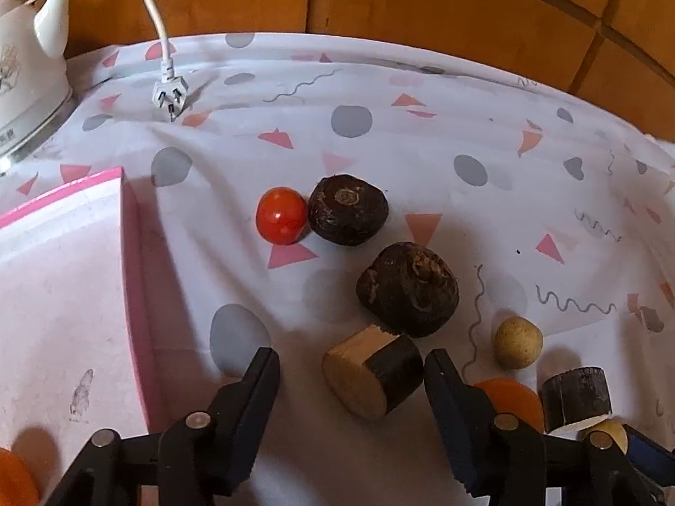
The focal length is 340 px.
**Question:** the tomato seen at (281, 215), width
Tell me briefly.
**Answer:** About 2.7 cm, judging by the image.

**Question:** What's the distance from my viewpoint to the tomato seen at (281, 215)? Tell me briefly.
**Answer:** Roughly 16.1 cm from the viewpoint.

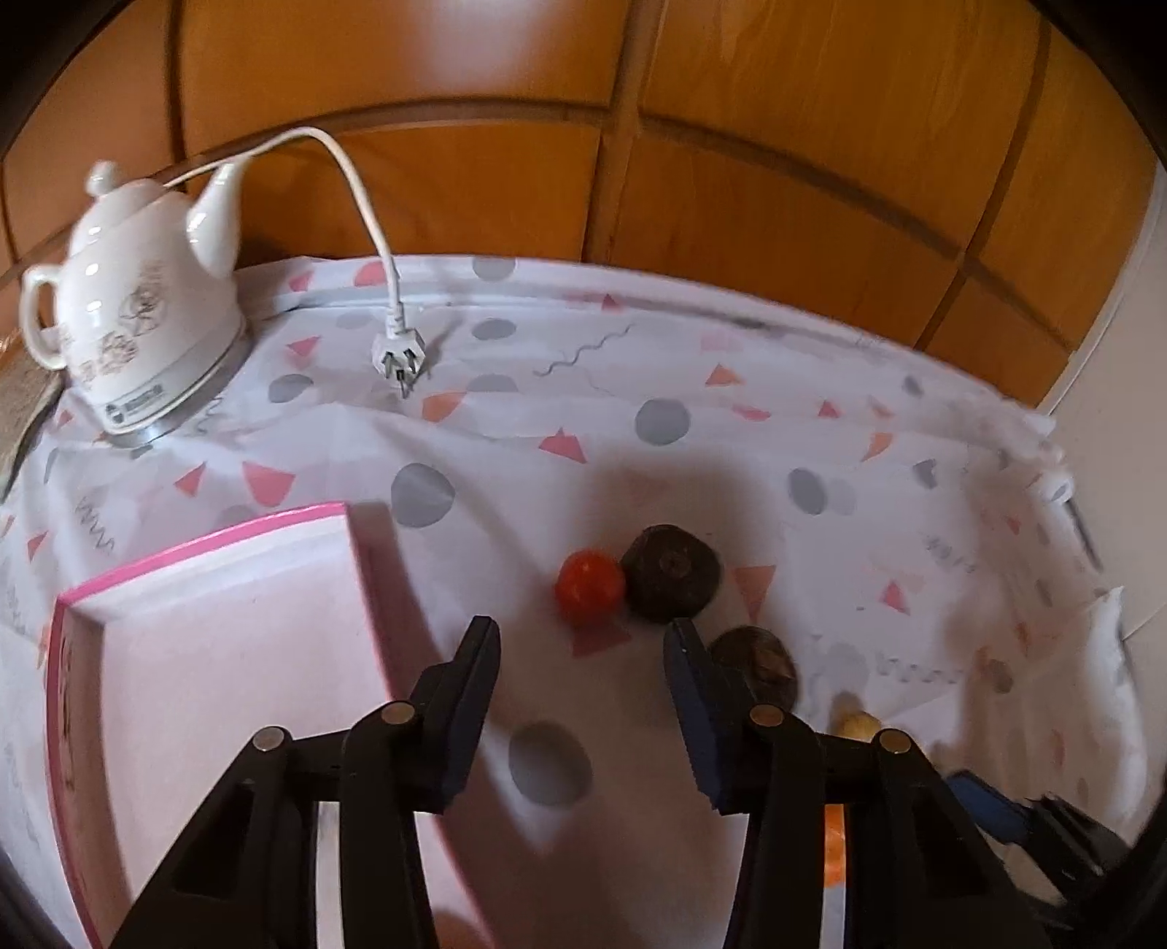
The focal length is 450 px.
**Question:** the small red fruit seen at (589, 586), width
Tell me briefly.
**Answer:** About 2.7 cm, judging by the image.

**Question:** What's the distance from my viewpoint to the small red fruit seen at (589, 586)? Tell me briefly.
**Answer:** Roughly 16.4 cm from the viewpoint.

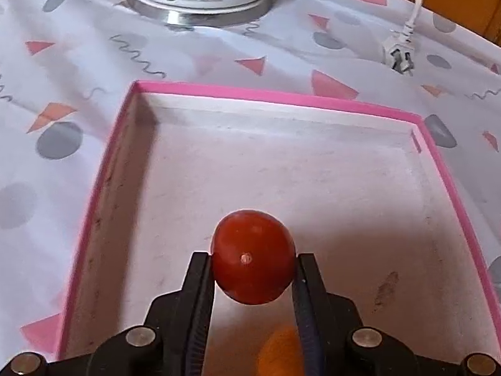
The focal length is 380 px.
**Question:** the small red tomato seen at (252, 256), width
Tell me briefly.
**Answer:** About 2.6 cm, judging by the image.

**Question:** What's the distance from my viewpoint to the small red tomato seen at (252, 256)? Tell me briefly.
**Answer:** Roughly 10.9 cm from the viewpoint.

